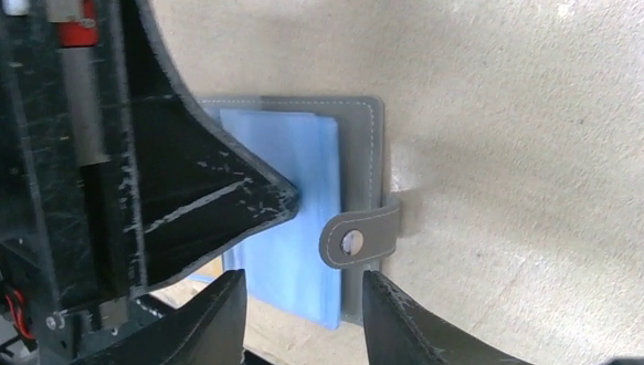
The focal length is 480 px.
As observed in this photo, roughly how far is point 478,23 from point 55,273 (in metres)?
0.16

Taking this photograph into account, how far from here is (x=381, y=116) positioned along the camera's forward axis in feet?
0.65

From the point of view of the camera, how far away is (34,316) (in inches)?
13.91

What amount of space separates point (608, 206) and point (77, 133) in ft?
0.56

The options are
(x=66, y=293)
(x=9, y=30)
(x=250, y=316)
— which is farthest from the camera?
(x=250, y=316)

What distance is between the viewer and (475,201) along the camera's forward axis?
7.53 inches

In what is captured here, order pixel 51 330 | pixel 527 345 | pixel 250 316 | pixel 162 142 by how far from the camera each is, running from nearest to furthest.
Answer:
pixel 162 142 → pixel 527 345 → pixel 250 316 → pixel 51 330

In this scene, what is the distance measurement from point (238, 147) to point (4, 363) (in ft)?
0.45

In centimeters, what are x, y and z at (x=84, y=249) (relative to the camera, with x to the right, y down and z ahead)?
(-6.1, 1.7, 12.1)

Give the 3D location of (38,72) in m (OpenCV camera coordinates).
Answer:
(-0.062, -0.024, 0.102)

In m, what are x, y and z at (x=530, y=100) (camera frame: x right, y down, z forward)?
(0.074, -0.029, 0.174)

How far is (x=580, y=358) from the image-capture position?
0.611ft

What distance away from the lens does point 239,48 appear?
0.742ft

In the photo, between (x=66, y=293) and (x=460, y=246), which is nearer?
(x=66, y=293)

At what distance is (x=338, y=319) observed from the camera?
0.22 m

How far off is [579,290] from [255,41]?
0.17m

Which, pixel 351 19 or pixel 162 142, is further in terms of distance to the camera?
pixel 351 19

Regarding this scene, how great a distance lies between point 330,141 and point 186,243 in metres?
0.07

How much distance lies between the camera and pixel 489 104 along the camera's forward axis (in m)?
0.18

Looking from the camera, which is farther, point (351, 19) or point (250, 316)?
point (250, 316)

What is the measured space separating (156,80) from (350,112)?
0.294 ft

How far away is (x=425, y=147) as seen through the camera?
19.6 centimetres

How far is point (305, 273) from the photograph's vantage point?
22.4 centimetres
